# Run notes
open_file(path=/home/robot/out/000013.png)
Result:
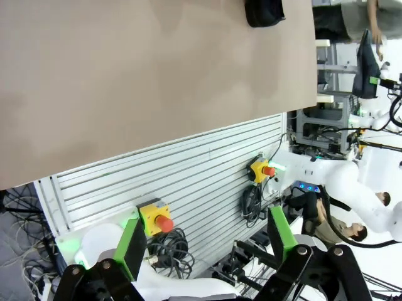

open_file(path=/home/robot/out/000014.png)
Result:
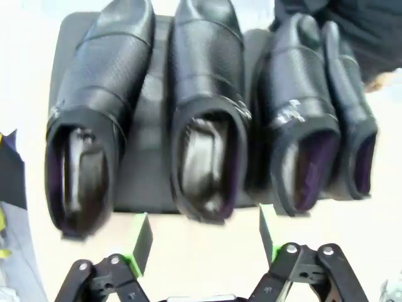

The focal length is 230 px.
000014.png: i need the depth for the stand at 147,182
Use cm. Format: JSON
{"estimate_cm": 27.2}
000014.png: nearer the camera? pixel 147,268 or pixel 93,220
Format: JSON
{"estimate": "pixel 93,220"}
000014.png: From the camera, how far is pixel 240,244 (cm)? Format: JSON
{"estimate_cm": 37.4}
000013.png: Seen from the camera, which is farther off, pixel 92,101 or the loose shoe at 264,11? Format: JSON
{"estimate": "loose shoe at 264,11"}
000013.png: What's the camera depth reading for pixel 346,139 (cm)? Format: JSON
{"estimate_cm": 228.0}
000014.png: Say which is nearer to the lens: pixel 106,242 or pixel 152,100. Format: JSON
{"estimate": "pixel 152,100"}
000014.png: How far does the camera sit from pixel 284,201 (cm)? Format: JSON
{"estimate_cm": 22.7}
